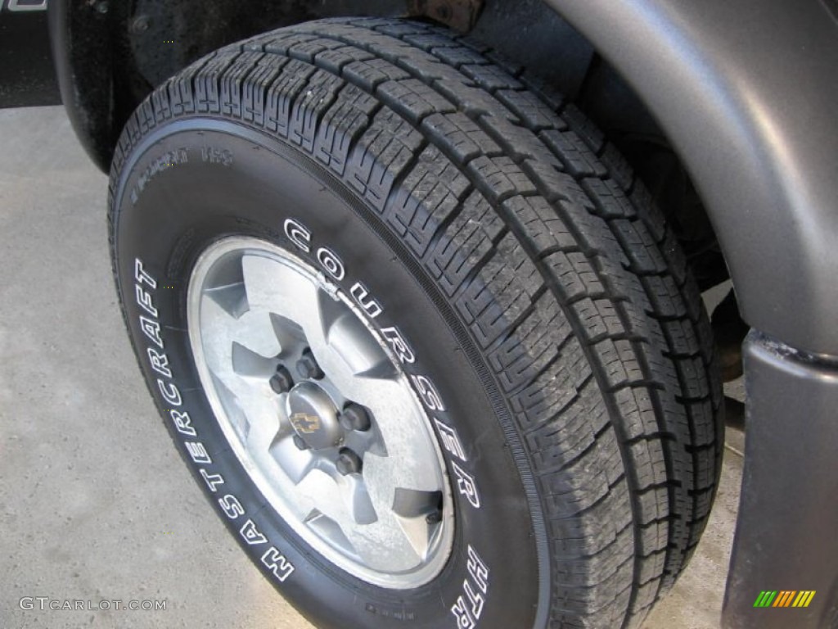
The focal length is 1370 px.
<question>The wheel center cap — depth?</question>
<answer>Looking through the camera, the wheel center cap is about 1.37 metres away.</answer>
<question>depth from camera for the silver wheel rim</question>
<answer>The z-distance from the camera to the silver wheel rim is 1.37 metres.</answer>
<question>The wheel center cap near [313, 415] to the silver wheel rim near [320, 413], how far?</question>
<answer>Taking depth into account, the wheel center cap near [313, 415] and the silver wheel rim near [320, 413] are 0.01 metres apart.</answer>
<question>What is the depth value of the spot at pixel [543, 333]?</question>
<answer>The distance between the camera and the spot at pixel [543, 333] comes out to 1.11 metres.</answer>
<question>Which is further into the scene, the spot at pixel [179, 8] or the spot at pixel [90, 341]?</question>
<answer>Between the spot at pixel [90, 341] and the spot at pixel [179, 8], the one that lies farther from the camera is the spot at pixel [90, 341].</answer>
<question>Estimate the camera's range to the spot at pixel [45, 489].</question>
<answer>From the viewpoint of this photo, the spot at pixel [45, 489] is 1.69 metres away.</answer>
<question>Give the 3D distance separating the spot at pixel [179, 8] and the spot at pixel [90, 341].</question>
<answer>The real-world distance between the spot at pixel [179, 8] and the spot at pixel [90, 341] is approximately 0.56 metres.</answer>
